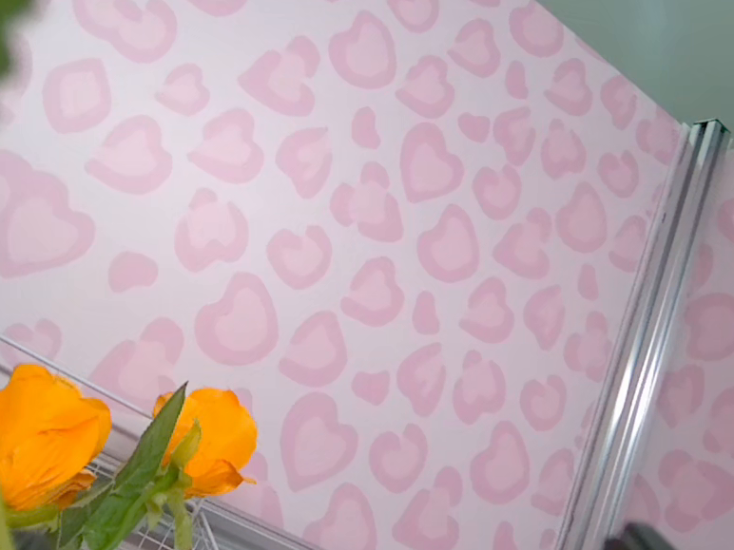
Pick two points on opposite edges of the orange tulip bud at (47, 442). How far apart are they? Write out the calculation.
Actual span ~ 5.9 cm
Opposite edges: (7, 384), (82, 491)
Span in pixels = sqrt((82 - 7)**2 + (491 - 384)**2) = 131 px
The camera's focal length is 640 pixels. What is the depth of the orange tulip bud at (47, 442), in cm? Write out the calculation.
Depth = focal length * actual span / span in pixels = 640 * 5.9 / 131 = 28.8 cm
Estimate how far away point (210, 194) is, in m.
0.54
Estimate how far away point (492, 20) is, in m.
0.67
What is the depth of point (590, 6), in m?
0.67
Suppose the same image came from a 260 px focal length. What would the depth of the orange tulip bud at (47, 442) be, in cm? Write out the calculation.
Depth = focal length * actual span / span in pixels = 260 * 5.9 / 131 = 11.7 cm
